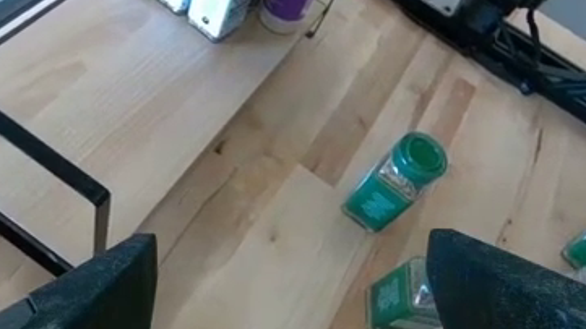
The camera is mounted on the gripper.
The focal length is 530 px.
Suppose the image is mirrored so that its top and bottom trade places. Is the dark-lidded spice jar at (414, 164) then on the left or right side?
Right
A stop to keep the dark-lidded spice jar from being dragged toward the gripper should go on which side of the dark-lidded spice jar, right or left, in the camera's view?
Left
